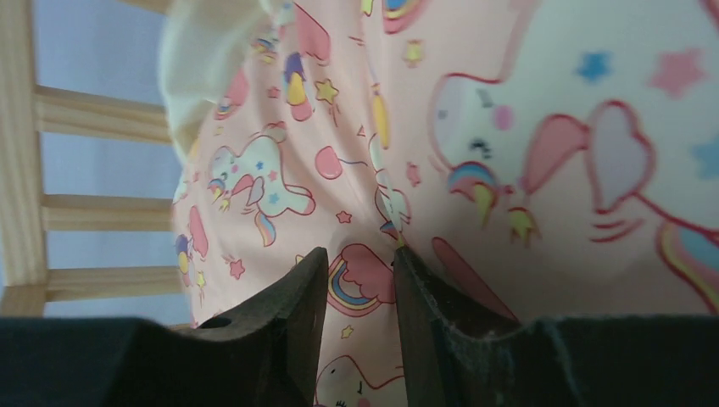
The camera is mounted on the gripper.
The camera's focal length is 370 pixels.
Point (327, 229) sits 14.8 cm from the camera.
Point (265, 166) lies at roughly 17.4 cm from the camera.
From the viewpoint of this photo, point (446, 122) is 10.0 cm away.
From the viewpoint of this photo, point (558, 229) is 8.6 cm away.
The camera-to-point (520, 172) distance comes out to 8.9 cm.
